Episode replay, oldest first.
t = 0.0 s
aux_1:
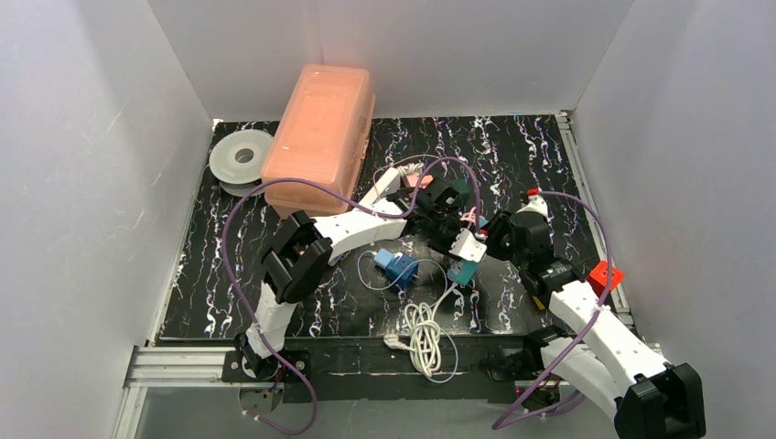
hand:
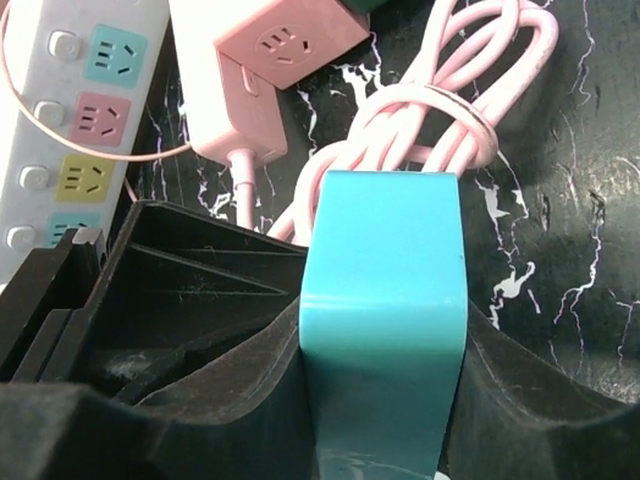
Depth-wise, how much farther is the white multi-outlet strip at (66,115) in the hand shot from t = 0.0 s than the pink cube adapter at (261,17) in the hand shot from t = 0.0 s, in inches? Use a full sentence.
Taking the pink cube adapter at (261,17) in the hand shot from t = 0.0 s as the reference, the white multi-outlet strip at (66,115) in the hand shot from t = 0.0 s is farther away by 3.9 inches.
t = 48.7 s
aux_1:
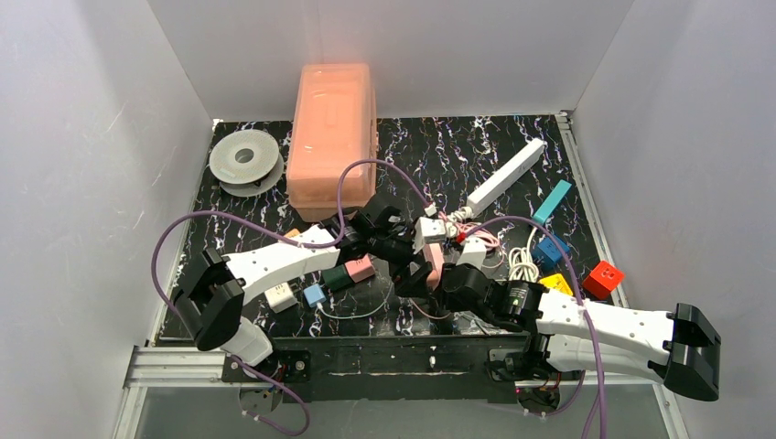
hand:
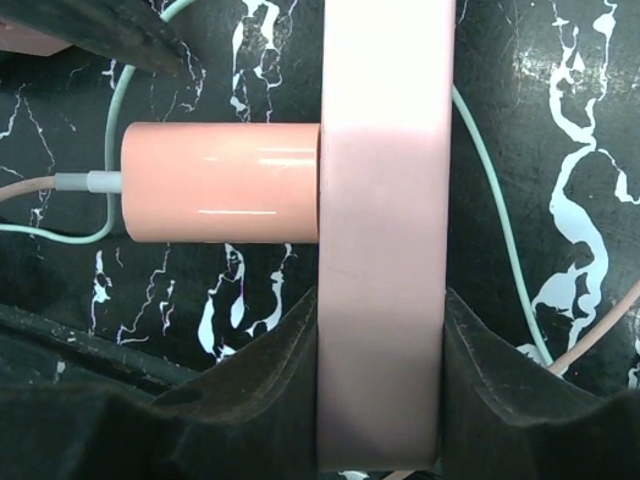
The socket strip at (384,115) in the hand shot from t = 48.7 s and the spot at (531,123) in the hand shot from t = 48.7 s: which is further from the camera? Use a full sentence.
Seen from the camera, of the socket strip at (384,115) in the hand shot from t = 48.7 s and the spot at (531,123) in the hand shot from t = 48.7 s the further one is the spot at (531,123) in the hand shot from t = 48.7 s.
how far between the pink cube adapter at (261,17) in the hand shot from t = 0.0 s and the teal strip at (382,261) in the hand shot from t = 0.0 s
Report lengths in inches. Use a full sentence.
The 3D distance between the pink cube adapter at (261,17) in the hand shot from t = 0.0 s and the teal strip at (382,261) in the hand shot from t = 0.0 s comes to 7.0 inches.
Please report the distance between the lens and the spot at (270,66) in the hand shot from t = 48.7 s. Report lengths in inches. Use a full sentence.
Measured from the camera, the spot at (270,66) in the hand shot from t = 48.7 s is 8.9 inches away.
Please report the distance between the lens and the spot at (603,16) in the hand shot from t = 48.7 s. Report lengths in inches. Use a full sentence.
Relative to the camera, the spot at (603,16) in the hand shot from t = 48.7 s sits at a depth of 6.7 inches.
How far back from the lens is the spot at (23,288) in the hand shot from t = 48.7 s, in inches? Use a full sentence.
Along the camera's viewing axis, the spot at (23,288) in the hand shot from t = 48.7 s is 11.9 inches out.
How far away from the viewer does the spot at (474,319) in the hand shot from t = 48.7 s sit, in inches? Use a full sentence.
The camera is separated from the spot at (474,319) in the hand shot from t = 48.7 s by 4.4 inches.
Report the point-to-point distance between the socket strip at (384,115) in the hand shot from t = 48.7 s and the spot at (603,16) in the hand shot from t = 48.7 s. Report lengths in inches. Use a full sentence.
The actual distance between the socket strip at (384,115) in the hand shot from t = 48.7 s and the spot at (603,16) in the hand shot from t = 48.7 s is close to 4.7 inches.
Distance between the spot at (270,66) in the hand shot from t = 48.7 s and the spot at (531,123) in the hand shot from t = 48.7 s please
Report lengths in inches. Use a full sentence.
The spot at (270,66) in the hand shot from t = 48.7 s and the spot at (531,123) in the hand shot from t = 48.7 s are 4.4 inches apart.
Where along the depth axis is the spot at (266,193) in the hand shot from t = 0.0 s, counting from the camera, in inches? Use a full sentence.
The camera depth at the spot at (266,193) in the hand shot from t = 0.0 s is 12.8 inches.
